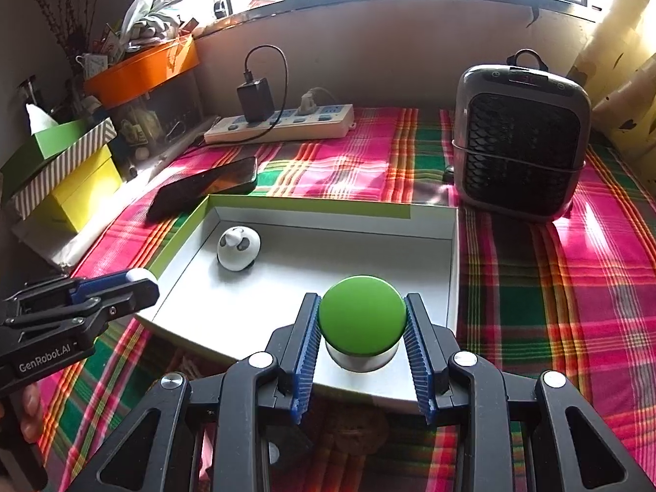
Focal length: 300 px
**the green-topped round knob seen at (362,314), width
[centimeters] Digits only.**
3.1

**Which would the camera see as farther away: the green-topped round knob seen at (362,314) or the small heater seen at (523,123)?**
small heater

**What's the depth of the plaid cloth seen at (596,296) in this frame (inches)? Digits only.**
7.1

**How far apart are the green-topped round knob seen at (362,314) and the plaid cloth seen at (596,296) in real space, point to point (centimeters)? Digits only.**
20.4

